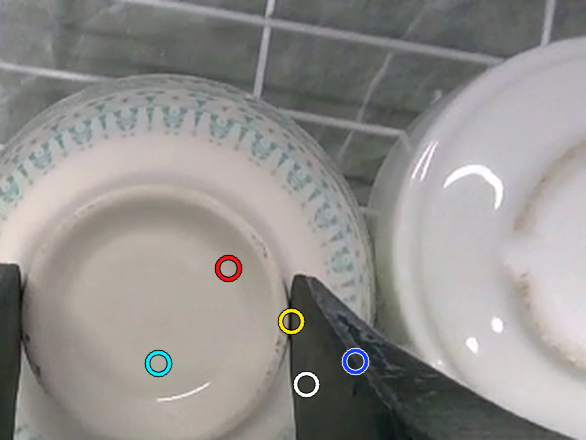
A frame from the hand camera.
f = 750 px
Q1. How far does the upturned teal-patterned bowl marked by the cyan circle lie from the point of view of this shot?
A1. 5.7 inches

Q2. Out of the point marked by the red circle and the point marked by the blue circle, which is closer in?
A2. the point marked by the blue circle

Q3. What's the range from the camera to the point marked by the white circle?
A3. 5.1 inches

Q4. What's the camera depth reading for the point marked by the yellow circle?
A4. 5.7 inches

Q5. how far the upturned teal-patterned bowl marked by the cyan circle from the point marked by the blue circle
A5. 2.2 inches

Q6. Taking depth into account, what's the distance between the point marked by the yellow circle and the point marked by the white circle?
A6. 0.7 inches

